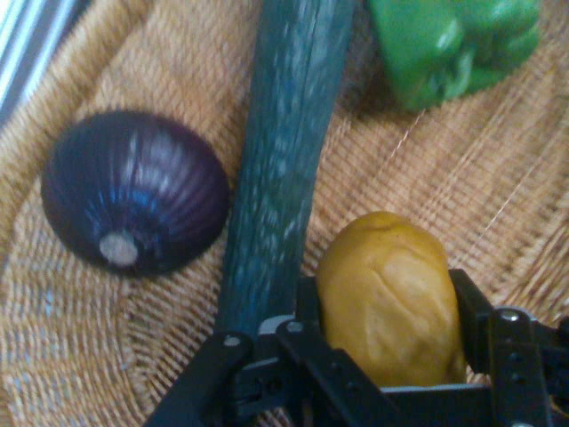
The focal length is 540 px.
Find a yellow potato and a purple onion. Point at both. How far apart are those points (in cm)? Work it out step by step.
Yellow potato: at (388, 289), depth ≈ 15.6 cm
Purple onion: at (132, 191), depth ≈ 21.2 cm
Offset in the image plane ≈ 9.5 cm
Depth offset = 21.2 − 15.6 = 5.6 cm
Straight-line distance = √(offset in the image plane² + depth offset²) = √(9.5² + 5.6²) = 11.0 cm
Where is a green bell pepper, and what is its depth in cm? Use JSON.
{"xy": [454, 44], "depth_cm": 21.5}
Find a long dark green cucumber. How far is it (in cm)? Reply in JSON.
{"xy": [280, 178], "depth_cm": 22.3}
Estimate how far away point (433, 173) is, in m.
0.261
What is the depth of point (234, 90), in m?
0.269
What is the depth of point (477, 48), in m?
0.222
